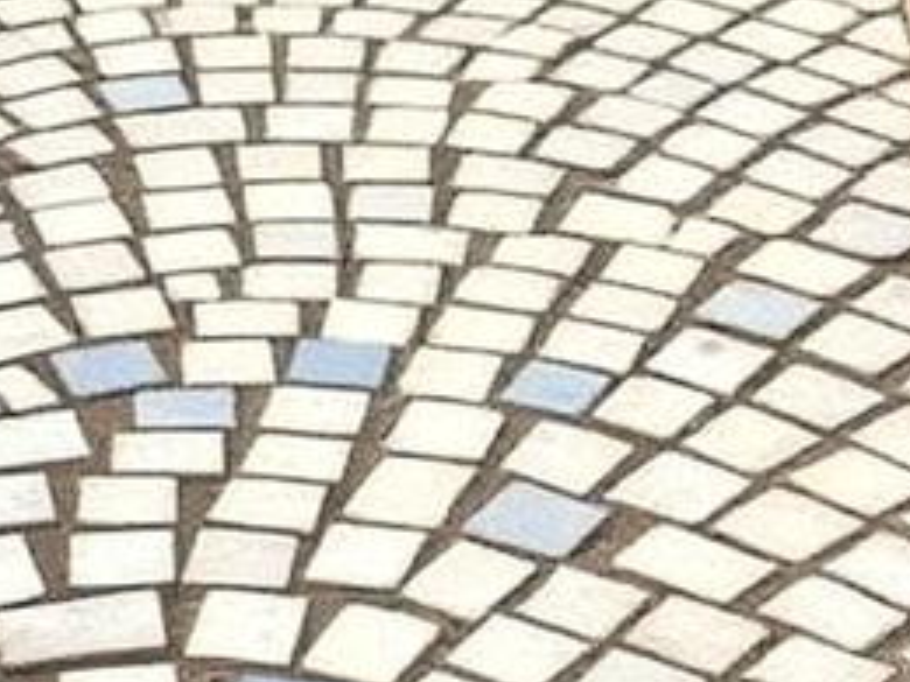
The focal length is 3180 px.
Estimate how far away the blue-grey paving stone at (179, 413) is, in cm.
411.7
